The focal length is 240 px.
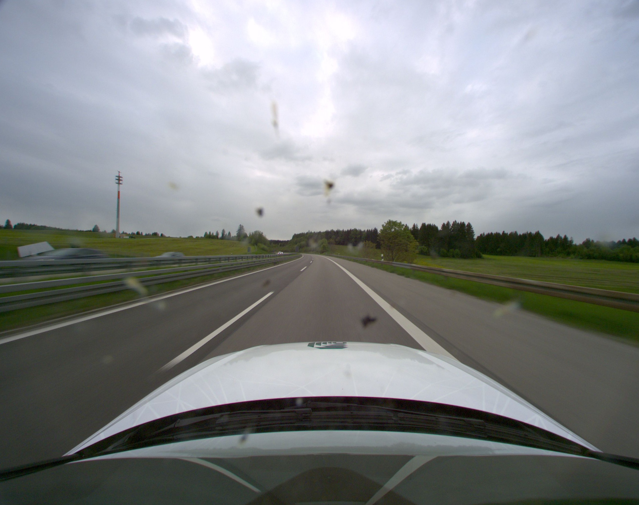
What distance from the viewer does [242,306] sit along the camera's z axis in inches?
268

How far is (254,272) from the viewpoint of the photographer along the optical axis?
63.6ft

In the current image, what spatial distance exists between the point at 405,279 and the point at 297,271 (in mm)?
9353

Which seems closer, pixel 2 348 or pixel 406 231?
pixel 2 348

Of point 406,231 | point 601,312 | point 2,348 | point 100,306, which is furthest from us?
point 406,231

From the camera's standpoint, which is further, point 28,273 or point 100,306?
point 28,273

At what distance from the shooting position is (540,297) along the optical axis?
20.6 feet

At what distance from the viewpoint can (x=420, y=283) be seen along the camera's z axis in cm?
1098

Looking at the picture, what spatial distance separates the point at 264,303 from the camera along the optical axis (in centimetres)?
729

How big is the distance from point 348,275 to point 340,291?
21.1ft

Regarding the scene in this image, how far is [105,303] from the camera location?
709cm

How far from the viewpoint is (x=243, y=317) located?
5.71 metres

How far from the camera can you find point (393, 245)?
38591 mm

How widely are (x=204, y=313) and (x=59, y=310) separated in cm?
348

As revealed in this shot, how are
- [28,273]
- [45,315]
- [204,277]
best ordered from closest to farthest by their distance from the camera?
[45,315]
[28,273]
[204,277]

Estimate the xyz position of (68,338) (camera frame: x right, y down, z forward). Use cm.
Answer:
(-476, 161, 446)

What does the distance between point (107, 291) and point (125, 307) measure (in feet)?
3.56

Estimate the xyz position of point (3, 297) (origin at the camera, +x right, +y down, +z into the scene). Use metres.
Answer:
(-6.73, 0.96, 5.02)

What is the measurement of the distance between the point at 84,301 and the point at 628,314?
12.4m

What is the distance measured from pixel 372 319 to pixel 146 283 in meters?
8.69

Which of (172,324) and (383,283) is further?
(383,283)

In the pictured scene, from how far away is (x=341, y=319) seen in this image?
17.6 feet

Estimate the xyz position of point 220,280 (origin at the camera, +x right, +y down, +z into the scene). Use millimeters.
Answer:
(-6088, 1681, 14034)
